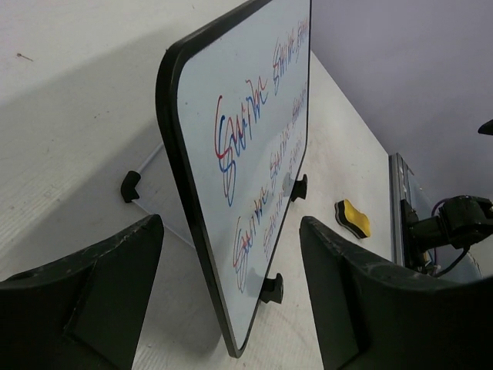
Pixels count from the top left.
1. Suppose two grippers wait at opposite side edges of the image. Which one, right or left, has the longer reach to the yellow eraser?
left
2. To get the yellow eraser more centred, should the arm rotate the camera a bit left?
no
